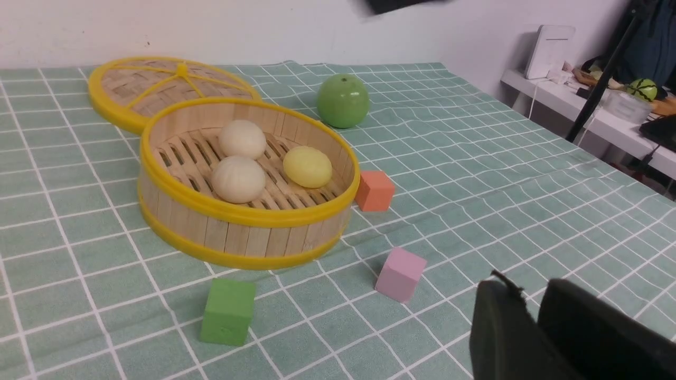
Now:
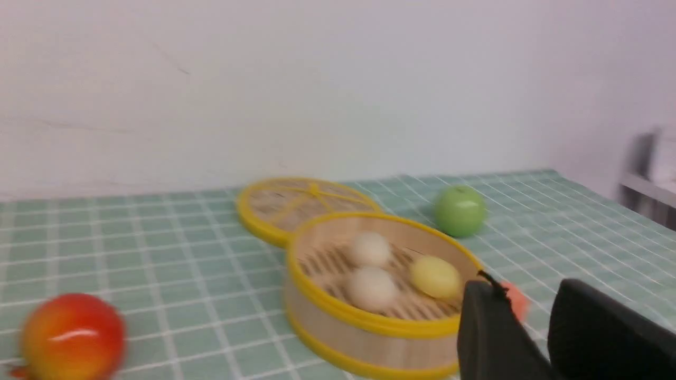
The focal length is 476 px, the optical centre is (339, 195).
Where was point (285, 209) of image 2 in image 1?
[146, 92]
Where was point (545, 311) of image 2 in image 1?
[412, 198]
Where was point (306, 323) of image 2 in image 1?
[162, 215]
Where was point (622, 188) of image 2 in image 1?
[501, 84]
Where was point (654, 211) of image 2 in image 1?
[527, 107]
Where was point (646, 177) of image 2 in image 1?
[525, 75]
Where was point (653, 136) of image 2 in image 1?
[537, 35]
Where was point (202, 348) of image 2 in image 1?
[38, 245]
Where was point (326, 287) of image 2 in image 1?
[188, 178]
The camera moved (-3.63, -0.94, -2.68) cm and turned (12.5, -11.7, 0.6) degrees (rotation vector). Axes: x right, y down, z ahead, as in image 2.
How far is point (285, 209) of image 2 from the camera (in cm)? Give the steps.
Match in image 1: (146, 92)
Lens distortion: small
Corrected for the turn = (146, 92) rotated by (-12.5, 11.7, -0.6) degrees = (255, 202)
Parallax in x = 255 − 285 = -30 px
Pixels from centre = 255 − 339 = -84 px
Depth = (focal length × move right − pixels from centre × move ahead) / parallax = (476 × (-3.63) − (-84) × (-2.68)) / (-30) = (-1727.88 − 225.12) / (-30) = -1953 / (-30) = 65.1 cm
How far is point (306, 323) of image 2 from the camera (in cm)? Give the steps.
Match in image 1: (162, 215)
Lens distortion: small
Corrected for the turn = (162, 215) rotated by (-12.5, 11.7, -0.6) degrees = (263, 319)
Parallax in x = 263 − 306 = -43 px
Pixels from centre = 263 − 339 = -76 px
Depth = (focal length × move right − pixels from centre × move ahead) / parallax = (476 × (-3.63) − (-76) × (-2.68)) / (-43) = (-1727.88 − 203.68) / (-43) = -1931.56 / (-43) = 44.9 cm
